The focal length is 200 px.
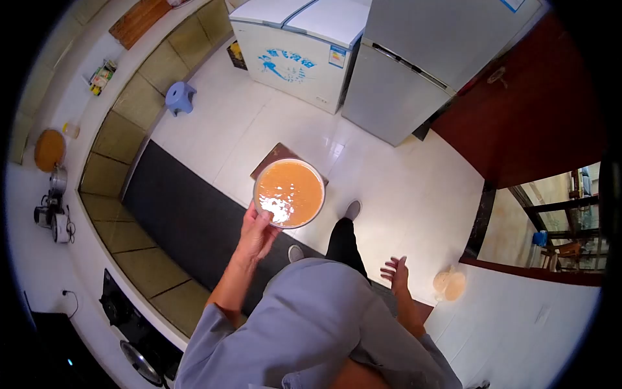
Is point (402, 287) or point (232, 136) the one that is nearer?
point (402, 287)

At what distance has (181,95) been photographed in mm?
1459

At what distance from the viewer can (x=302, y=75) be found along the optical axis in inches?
50.30

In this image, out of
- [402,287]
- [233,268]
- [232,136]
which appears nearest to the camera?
[233,268]

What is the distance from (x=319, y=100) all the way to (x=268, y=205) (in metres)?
1.325

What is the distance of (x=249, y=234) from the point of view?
1.262 ft

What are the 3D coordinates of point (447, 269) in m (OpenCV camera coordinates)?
(1.213, 0.660, 1.353)

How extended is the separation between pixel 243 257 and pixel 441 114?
1.777m

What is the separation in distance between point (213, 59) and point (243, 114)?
2.826ft

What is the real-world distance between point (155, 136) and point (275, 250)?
1.778 metres

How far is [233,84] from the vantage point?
1.672 meters

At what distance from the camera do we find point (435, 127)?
1528 millimetres

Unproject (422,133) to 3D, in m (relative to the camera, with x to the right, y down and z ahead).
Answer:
(1.018, -0.554, 1.535)

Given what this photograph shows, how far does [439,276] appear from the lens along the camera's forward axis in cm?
139.3

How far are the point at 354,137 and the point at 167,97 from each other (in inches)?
73.39

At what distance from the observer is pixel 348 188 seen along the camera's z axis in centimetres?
150.4

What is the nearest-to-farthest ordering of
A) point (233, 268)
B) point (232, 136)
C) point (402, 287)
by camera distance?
point (233, 268) → point (402, 287) → point (232, 136)

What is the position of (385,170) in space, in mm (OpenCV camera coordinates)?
(619, -197, 1541)

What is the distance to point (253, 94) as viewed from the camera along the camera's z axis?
1669 mm

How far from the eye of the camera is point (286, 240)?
4.949 ft

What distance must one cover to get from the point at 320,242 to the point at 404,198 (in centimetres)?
75.4
